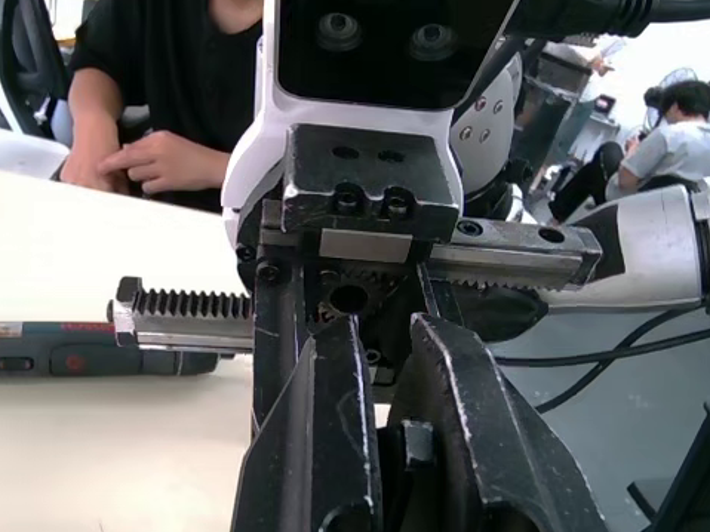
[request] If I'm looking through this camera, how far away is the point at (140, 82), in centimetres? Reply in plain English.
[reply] The point at (140, 82) lies at roughly 94.8 centimetres from the camera.
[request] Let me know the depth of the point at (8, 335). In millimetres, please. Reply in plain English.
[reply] The estimated depth of the point at (8, 335) from the camera is 343 millimetres.
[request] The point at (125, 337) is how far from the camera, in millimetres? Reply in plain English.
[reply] The camera sees the point at (125, 337) at a depth of 138 millimetres.
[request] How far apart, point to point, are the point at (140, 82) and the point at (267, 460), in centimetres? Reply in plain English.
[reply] The real-world distance between the point at (140, 82) and the point at (267, 460) is approximately 100.1 centimetres.
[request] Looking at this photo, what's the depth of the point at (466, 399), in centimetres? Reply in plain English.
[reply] From where the picture was taken, the point at (466, 399) is about 6.7 centimetres away.
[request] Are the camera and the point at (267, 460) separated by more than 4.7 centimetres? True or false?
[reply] True.
